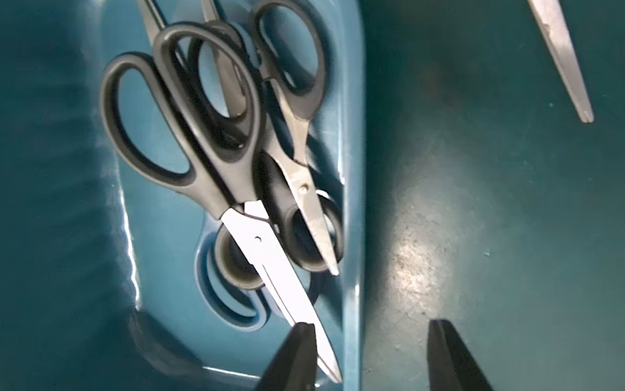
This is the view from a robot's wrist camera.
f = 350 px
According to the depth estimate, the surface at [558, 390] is 18.3 centimeters from the camera.
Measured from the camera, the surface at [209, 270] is 20.8 centimeters away.
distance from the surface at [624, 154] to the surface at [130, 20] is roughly 23.2 centimeters
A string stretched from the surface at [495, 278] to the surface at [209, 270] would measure 15.1 centimeters.
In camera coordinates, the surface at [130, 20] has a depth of 17.0 centimeters.
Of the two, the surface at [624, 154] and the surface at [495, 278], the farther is the surface at [495, 278].
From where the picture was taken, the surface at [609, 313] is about 16.1 centimeters away.
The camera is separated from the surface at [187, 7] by 16.0 centimeters.
